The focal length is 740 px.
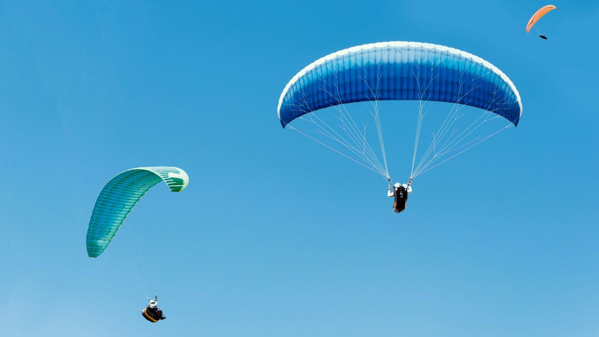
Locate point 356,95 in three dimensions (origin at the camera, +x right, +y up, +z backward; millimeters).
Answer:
(2163, 2778, -28031)

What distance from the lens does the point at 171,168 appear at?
1126 inches

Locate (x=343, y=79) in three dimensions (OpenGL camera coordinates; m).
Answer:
(1.63, 3.33, -27.62)

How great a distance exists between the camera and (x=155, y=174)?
28594mm

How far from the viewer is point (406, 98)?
27.8 metres

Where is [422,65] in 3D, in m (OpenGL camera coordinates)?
(4.48, 3.76, -26.94)

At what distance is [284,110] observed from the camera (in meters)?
29.3

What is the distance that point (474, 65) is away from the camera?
1061 inches

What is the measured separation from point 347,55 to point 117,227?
12395 mm

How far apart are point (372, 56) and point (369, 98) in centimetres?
175

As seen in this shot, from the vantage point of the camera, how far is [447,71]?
27.0m

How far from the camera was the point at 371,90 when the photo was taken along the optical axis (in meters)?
27.7

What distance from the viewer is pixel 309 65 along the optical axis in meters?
27.9

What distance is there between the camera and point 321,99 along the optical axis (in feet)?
93.0

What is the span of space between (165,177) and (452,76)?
1115cm

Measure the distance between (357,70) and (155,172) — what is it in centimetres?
835

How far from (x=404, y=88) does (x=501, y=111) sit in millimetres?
3907

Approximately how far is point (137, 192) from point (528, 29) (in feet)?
59.4
